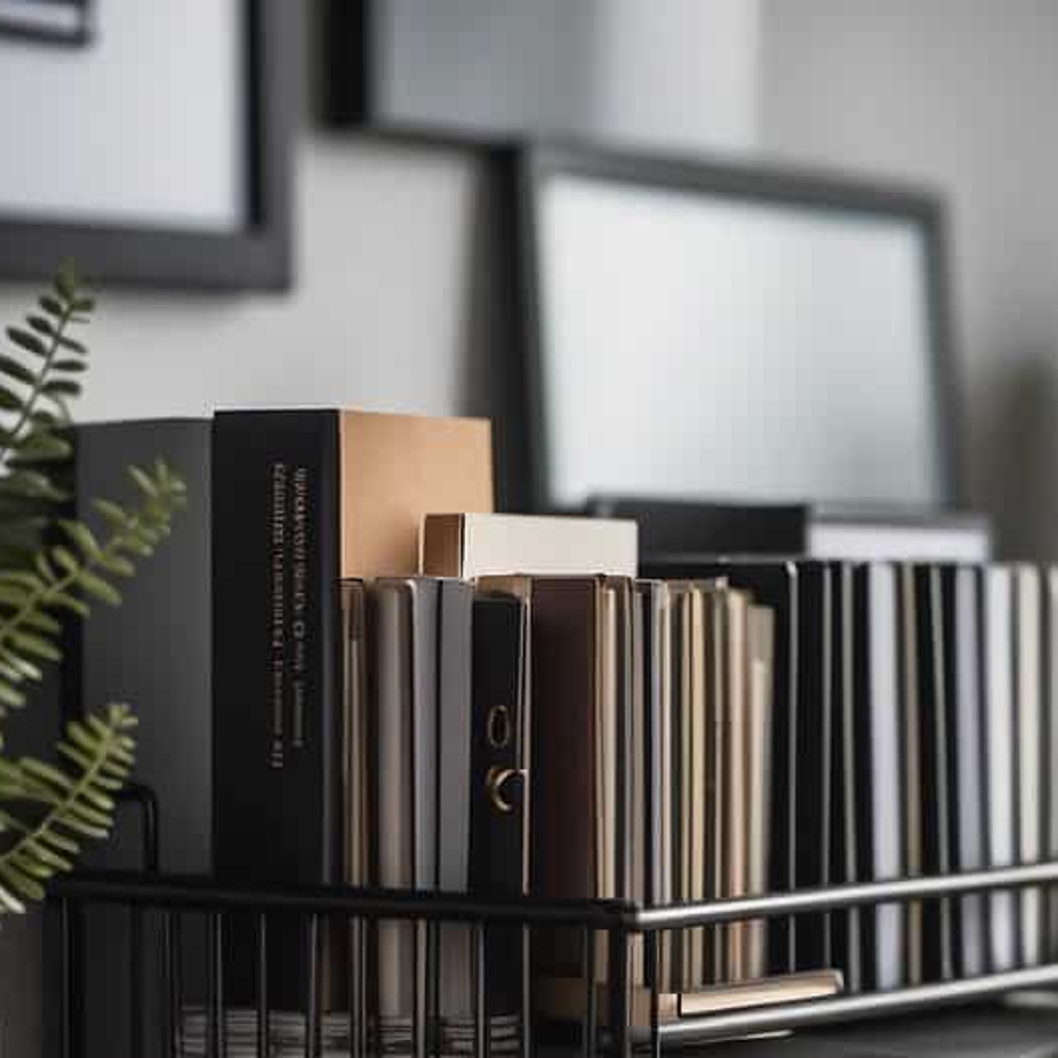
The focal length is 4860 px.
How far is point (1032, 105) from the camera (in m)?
1.858
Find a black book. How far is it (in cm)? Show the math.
Position in the image: (297, 630)
Opposite edges: (239, 1000), (345, 411)
Span in the image = sqrt((345 - 239)**2 + (1000 - 411)**2) = 598 px
Physical span ~ 15.4 cm
Distance from the camera = focal length * physical span / span in the image = 4860 * 15.4 / 598 = 125.2 cm
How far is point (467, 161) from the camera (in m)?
1.540
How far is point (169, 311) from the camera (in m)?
1.414
